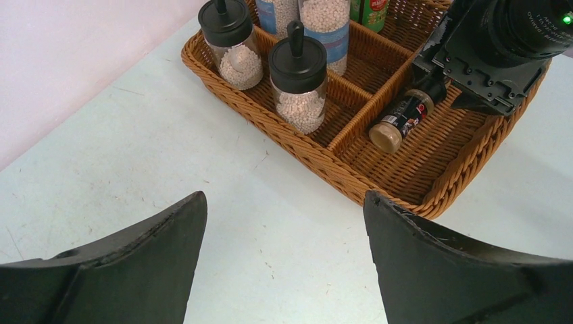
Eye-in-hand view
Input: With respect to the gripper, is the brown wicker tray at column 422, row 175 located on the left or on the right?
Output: right
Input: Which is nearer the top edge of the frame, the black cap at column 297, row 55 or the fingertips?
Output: the black cap at column 297, row 55
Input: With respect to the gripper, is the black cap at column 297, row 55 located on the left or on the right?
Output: right
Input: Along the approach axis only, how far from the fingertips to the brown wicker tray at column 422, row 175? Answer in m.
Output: 0.123 metres
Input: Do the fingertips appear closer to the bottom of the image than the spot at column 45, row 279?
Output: no
